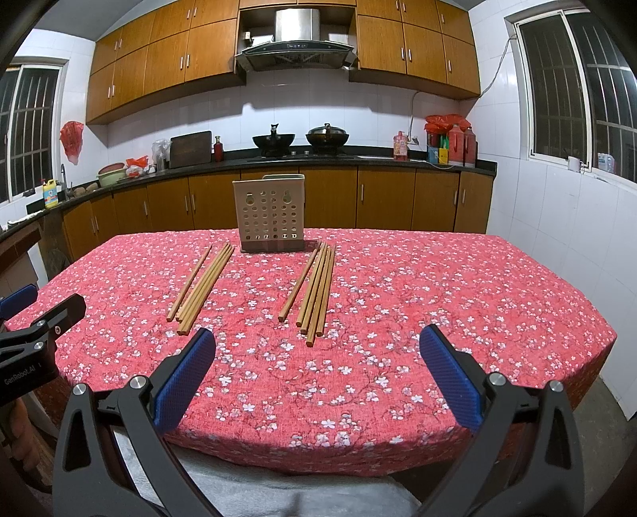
How far is the spot at column 450, row 83 from the table near column 478, row 318 in meters? No need to be exact.
2.1 m

Checking: how far is the table near column 478, row 318 from my camera right now in meters? No need to be exact.
0.3 m

Which has the larger distance to the camera, the beige perforated utensil holder near column 271, row 217 or the spot at column 377, row 148?
the spot at column 377, row 148

